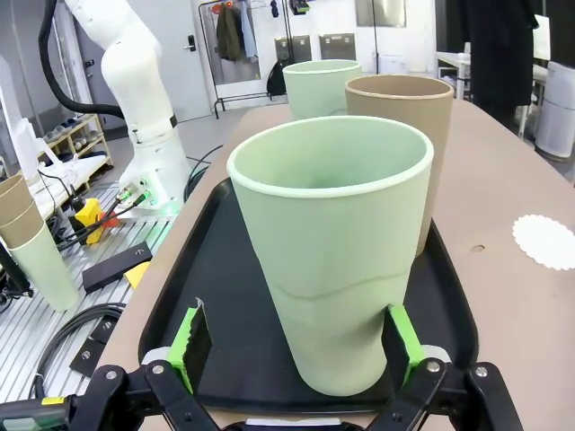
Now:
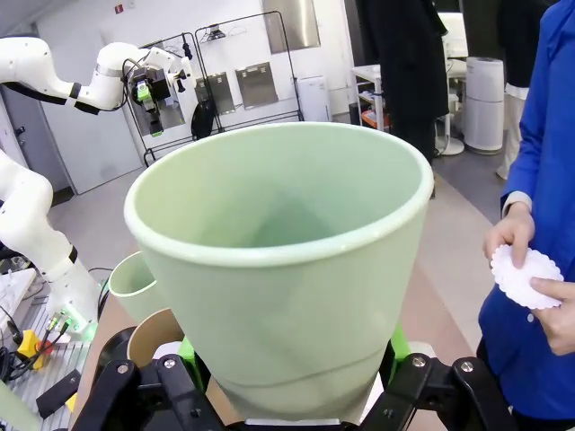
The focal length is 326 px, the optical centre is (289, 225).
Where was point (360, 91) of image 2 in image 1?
[442, 75]
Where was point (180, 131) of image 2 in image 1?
[254, 86]
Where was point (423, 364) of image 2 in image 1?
on the gripper
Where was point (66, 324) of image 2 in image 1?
[143, 197]
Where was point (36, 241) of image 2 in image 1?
[142, 86]
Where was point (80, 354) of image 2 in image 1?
[151, 231]
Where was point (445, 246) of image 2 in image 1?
hidden
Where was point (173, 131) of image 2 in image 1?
[248, 85]
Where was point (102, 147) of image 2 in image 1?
[173, 89]
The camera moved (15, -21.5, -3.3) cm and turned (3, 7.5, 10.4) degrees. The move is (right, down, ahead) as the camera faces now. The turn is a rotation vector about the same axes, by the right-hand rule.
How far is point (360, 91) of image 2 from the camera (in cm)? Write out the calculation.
Same point in image 1: (442, 75)
Lens distortion: too large to triangulate
Estimated depth ≈ 303.5 cm
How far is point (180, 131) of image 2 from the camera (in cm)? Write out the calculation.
Same point in image 1: (254, 86)
Lens distortion: too large to triangulate
Estimated depth ≈ 378.7 cm
